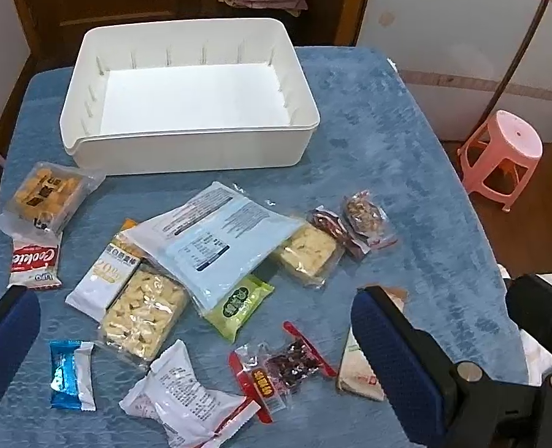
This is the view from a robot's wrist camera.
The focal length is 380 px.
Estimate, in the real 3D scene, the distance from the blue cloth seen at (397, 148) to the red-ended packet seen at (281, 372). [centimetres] 37
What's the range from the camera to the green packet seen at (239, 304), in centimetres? 39
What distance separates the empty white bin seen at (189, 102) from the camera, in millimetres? 542
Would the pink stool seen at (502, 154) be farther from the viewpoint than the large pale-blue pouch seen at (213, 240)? yep
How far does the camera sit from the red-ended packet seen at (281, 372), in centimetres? 37
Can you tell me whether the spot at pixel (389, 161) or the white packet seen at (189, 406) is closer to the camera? white packet seen at (189, 406)
